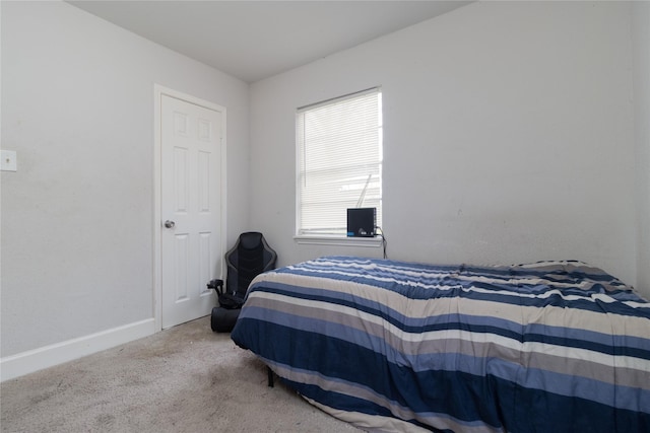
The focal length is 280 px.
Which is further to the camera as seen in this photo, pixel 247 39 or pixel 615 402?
pixel 247 39

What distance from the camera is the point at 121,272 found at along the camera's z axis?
2334 mm

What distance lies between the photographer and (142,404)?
1.52 metres

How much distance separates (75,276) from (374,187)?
2499 millimetres

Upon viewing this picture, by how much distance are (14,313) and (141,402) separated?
112cm

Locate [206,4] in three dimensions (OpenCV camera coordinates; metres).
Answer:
(-0.89, -1.60, 2.10)

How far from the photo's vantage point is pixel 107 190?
2.26 m

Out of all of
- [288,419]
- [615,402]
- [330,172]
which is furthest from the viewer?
[330,172]

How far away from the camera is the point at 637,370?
0.88 metres

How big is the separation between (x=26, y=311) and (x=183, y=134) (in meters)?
1.80

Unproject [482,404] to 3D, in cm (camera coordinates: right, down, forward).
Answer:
(59, 71, 105)

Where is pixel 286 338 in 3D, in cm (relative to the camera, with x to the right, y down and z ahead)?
(-21, 67, 154)

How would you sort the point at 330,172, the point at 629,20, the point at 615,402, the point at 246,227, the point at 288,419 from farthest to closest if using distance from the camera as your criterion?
the point at 246,227 > the point at 330,172 > the point at 629,20 > the point at 288,419 > the point at 615,402

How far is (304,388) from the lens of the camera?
147 cm

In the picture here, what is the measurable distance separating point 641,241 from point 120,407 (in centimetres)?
304

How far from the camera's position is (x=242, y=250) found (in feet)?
9.91

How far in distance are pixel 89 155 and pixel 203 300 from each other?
1.66 meters

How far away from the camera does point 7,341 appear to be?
1783mm

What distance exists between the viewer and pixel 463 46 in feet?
7.14

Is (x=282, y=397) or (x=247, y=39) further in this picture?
(x=247, y=39)

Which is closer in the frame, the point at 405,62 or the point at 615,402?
the point at 615,402

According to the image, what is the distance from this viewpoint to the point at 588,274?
1.53 m

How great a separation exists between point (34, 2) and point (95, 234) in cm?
164
